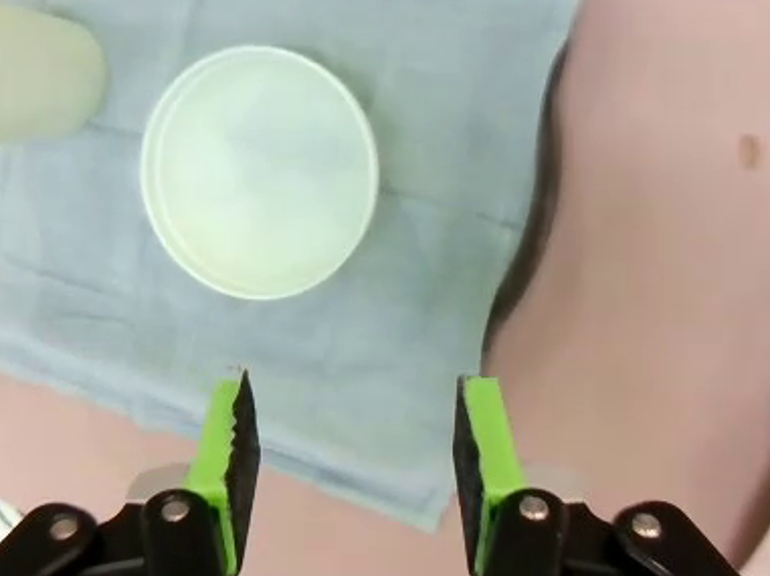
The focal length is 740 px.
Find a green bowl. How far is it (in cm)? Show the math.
Location: (259, 170)
Opposite edges: (259, 47), (259, 300)
Apparent span = 300 − 47 = 253 px
Physical span ≈ 11.4 cm
Distance from the camera = focal length × physical span ÷ apparent span = 740 × 11.4 ÷ 253 = 33.3 cm
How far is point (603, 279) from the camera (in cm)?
34.1
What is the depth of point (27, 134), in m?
0.34
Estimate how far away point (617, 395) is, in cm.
34.6
